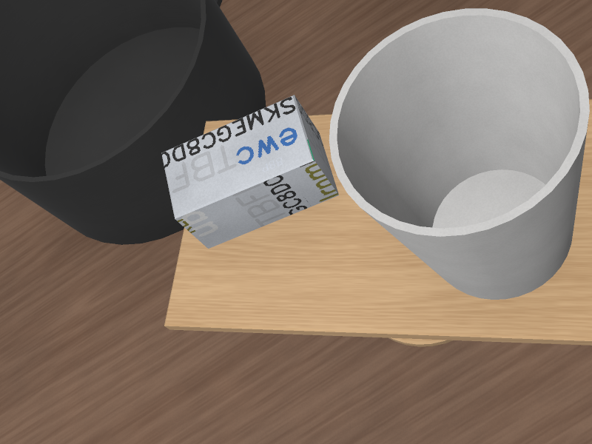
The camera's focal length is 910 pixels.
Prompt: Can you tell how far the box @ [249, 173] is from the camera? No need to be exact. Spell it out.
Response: forty-two centimetres

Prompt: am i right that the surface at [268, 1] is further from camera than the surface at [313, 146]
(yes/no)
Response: yes

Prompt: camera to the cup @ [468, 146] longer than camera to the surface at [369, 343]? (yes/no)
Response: no

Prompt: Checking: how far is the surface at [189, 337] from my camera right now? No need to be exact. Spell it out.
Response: fifty-three centimetres

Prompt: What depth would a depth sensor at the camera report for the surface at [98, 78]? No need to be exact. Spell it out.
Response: sixty-four centimetres

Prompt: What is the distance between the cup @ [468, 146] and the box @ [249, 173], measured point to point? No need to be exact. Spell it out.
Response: ten centimetres

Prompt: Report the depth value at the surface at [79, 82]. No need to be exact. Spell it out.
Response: sixty-four centimetres

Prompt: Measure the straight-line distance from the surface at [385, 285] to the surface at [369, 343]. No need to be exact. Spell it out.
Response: nine centimetres

